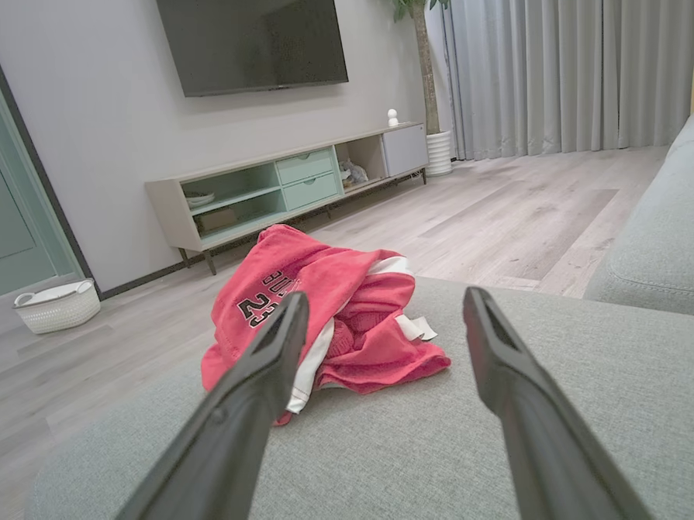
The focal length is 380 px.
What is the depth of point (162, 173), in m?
2.05
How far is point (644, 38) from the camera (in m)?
2.77
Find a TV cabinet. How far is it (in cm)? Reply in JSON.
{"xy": [287, 187], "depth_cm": 221.7}
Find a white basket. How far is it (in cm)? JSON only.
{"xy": [58, 304], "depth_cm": 161.8}
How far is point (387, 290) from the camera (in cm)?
37.3
